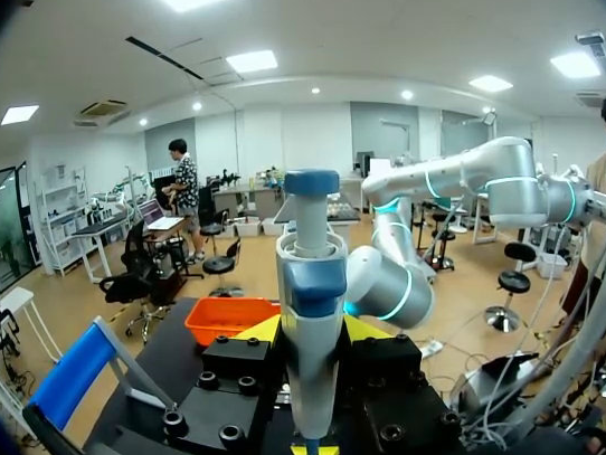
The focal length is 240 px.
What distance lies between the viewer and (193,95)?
3.257 meters

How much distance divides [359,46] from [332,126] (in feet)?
8.940

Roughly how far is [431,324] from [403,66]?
11.192 ft

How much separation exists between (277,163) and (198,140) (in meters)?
2.160

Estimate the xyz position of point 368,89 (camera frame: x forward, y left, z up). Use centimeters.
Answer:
(379.0, -120.8, 258.0)

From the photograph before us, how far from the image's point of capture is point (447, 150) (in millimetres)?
4911

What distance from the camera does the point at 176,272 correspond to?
8.384ft

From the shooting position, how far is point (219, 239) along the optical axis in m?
3.810

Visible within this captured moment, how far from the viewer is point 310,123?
4912mm

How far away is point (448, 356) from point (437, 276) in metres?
1.198

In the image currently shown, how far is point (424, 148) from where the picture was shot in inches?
198.36

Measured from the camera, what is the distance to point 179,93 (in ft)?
10.493

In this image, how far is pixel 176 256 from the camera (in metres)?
2.745

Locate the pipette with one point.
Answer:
(310, 296)

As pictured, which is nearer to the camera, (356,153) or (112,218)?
(112,218)

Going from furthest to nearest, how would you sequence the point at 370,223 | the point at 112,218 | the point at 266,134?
the point at 266,134, the point at 370,223, the point at 112,218

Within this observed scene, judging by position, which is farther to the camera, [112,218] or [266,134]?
[266,134]

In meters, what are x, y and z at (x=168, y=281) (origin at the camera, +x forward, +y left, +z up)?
(2.396, 1.569, -0.621)
